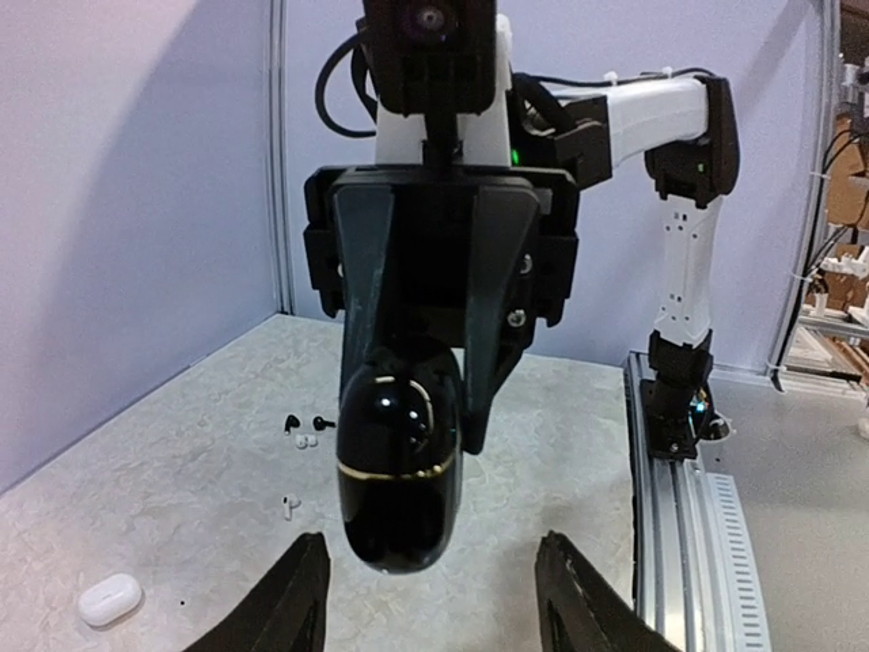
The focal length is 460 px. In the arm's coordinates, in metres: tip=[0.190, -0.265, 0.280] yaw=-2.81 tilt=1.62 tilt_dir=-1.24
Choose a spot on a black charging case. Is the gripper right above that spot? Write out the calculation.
Black charging case: at (397, 476)
Where the gripper would land: (432, 559)
Error right in the image ~ -0.006 m
Error up in the image ~ -0.008 m, after correcting for the viewing angle (in raw pixels, the point is above the landing spot)
Image right, in the arm's axes = (cos(yaw), sin(yaw)) = (cos(-2.81), sin(-2.81)) = (-0.946, -0.326)
Image up, in the arm's axes = (-sin(yaw), cos(yaw)) = (0.326, -0.946)
Move = error right * image right + error up * image up = -0.006 * (-0.946, -0.326) + (-0.008) * (0.326, -0.946) = (0.003, 0.010) m
Goal = tip + move = (0.190, -0.265) + (0.003, 0.010) = (0.193, -0.255) m
Distance to move = sqrt(0.003**2 + 0.010**2) = 0.010 m
Lined up (within 0.02 m)? 0.010 < 0.02, so yes
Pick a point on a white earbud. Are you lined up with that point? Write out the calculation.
White earbud: at (289, 505)
Where the gripper would land: (432, 559)
Error right in the image ~ -0.141 m
Error up in the image ~ 0.277 m
Image right, in the arm's axes = (cos(yaw), sin(yaw)) = (cos(-2.81), sin(-2.81)) = (-0.946, -0.326)
Image up, in the arm's axes = (-sin(yaw), cos(yaw)) = (0.326, -0.946)
Move = error right * image right + error up * image up = -0.141 * (-0.946, -0.326) + 0.277 * (0.326, -0.946) = (0.224, -0.216) m
Goal = tip + move = (0.190, -0.265) + (0.224, -0.216) = (0.414, -0.481) m
Distance to move = sqrt(0.224**2 + (-0.216)**2) = 0.311 m
Lined up (within 0.02 m)? 0.311 >= 0.02, so no
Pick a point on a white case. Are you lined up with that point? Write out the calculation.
White case: at (109, 598)
Where the gripper would land: (432, 559)
Error right in the image ~ -0.272 m
Error up in the image ~ 0.106 m, after correcting for the viewing angle (in raw pixels, the point is below the landing spot)
Image right, in the arm's axes = (cos(yaw), sin(yaw)) = (cos(-2.81), sin(-2.81)) = (-0.946, -0.326)
Image up, in the arm's axes = (-sin(yaw), cos(yaw)) = (0.326, -0.946)
Move = error right * image right + error up * image up = -0.272 * (-0.946, -0.326) + 0.106 * (0.326, -0.946) = (0.292, -0.012) m
Goal = tip + move = (0.190, -0.265) + (0.292, -0.012) = (0.482, -0.277) m
Distance to move = sqrt(0.292**2 + (-0.012)**2) = 0.292 m
Lined up (within 0.02 m)? 0.292 >= 0.02, so no
